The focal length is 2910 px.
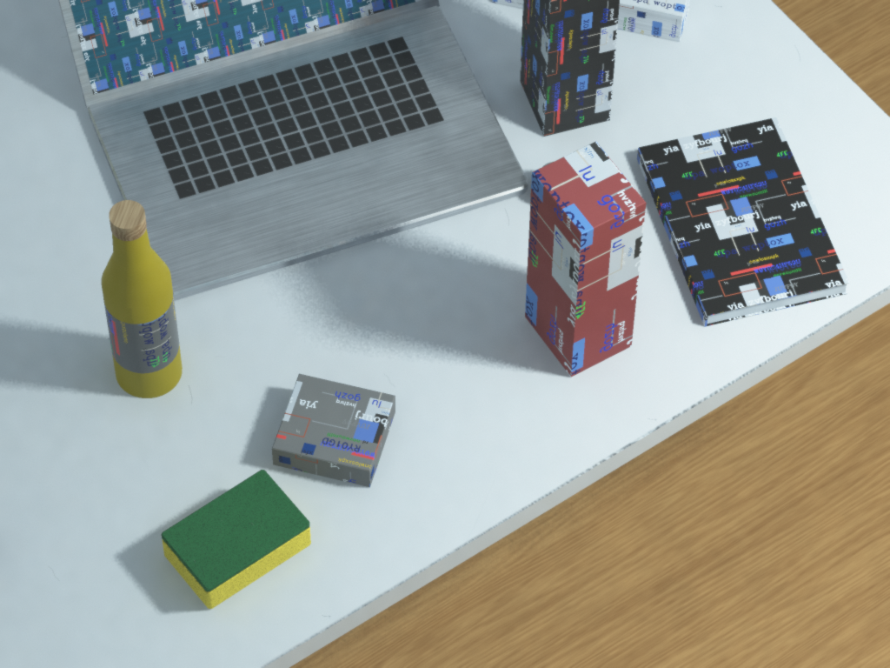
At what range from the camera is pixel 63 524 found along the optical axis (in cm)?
251.2

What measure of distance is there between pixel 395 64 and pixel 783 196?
39.7cm

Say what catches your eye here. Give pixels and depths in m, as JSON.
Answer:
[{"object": "bottle", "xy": [140, 308], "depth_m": 2.474}]

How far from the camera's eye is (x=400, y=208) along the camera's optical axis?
8.841 feet

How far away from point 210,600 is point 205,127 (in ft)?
1.689

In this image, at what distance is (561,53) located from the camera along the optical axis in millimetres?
2665

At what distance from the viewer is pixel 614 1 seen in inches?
103.48

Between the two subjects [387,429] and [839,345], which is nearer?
[387,429]

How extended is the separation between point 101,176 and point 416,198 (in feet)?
0.981

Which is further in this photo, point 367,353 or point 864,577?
point 864,577

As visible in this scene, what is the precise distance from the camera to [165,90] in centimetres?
277.5

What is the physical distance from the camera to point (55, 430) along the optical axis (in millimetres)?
2567

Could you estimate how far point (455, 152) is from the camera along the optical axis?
8.966ft

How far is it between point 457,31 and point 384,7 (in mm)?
76

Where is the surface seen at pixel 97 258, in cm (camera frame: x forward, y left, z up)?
(267.5, 32.0, 6.9)

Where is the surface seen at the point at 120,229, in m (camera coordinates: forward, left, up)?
(2.408, 0.269, 0.087)

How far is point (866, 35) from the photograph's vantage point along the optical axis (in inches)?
142.91
